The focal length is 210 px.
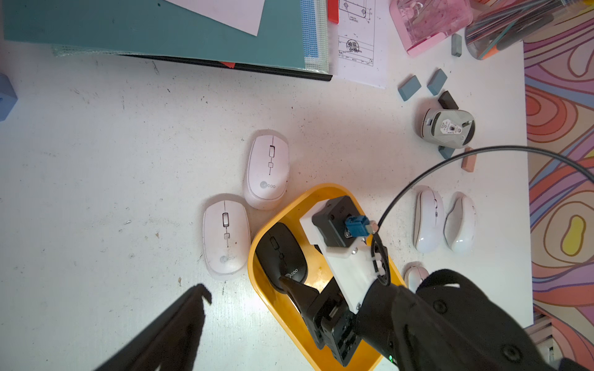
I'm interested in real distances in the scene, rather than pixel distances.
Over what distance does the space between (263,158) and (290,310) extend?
0.699ft

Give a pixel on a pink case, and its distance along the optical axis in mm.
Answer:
[427,23], 396 mm

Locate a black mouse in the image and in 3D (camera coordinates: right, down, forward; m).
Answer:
(280, 253), at (-0.024, 0.093, 0.288)

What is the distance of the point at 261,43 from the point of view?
0.878 feet

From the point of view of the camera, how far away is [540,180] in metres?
0.557

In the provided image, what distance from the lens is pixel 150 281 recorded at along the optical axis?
0.854 feet

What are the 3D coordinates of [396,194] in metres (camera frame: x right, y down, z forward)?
(0.185, 0.022, 0.387)

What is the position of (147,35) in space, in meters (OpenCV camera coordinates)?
(-0.168, -0.155, 0.232)

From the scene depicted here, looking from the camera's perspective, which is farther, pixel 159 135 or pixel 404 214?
pixel 404 214

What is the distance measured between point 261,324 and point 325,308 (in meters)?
0.160

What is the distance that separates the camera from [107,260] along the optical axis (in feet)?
0.810

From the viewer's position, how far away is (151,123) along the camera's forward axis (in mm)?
262

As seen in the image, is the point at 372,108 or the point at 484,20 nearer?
the point at 372,108

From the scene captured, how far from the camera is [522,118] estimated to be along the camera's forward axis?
0.521 metres

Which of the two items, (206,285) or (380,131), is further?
(380,131)

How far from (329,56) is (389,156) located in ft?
0.641

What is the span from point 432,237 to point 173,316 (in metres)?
0.458

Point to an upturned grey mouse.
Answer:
(448,129)

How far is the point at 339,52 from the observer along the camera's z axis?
34.8 cm

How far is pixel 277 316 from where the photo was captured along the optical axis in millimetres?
244
